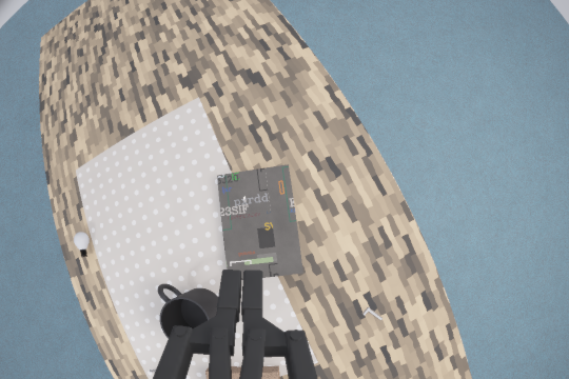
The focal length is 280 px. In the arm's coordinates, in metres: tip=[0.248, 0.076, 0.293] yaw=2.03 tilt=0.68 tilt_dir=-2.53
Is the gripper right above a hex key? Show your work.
Hex key: pixel (372, 313)
Where the gripper would land, going straight down: (279, 248)
Gap right in the image ≈ 0.172 m
Gap up in the image ≈ -0.125 m
Image right, in the arm's axes = (cos(yaw), sin(yaw)) = (cos(2.03), sin(2.03)) = (-0.443, 0.896)
Image up, in the arm's axes = (-sin(yaw), cos(yaw)) = (-0.896, -0.443)
Move = gap right * image right + gap up * image up = 0.172 * (-0.443, 0.896) + (-0.125) * (-0.896, -0.443) = (0.036, 0.209) m
New position = tip + move = (0.248, 0.076) + (0.036, 0.209) = (0.284, 0.285) m
Length of the move = sqrt(0.036^2 + 0.209^2) = 0.212 m
Lined up (within 0.02 m)? 0.212 >= 0.02, so no
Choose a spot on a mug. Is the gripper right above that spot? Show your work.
Mug: pixel (187, 308)
Where the gripper would land, going straight down: (279, 248)
Gap right in the image ≈ -0.175 m
Gap up in the image ≈ -0.124 m
Image right, in the arm's axes = (cos(yaw), sin(yaw)) = (cos(2.03), sin(2.03)) = (-0.443, 0.896)
Image up, in the arm's axes = (-sin(yaw), cos(yaw)) = (-0.896, -0.443)
Move = gap right * image right + gap up * image up = -0.175 * (-0.443, 0.896) + (-0.124) * (-0.896, -0.443) = (0.189, -0.102) m
New position = tip + move = (0.248, 0.076) + (0.189, -0.102) = (0.437, -0.026) m
Length of the move = sqrt(0.189^2 + (-0.102)^2) = 0.215 m
Lined up (within 0.02 m)? 0.215 >= 0.02, so no
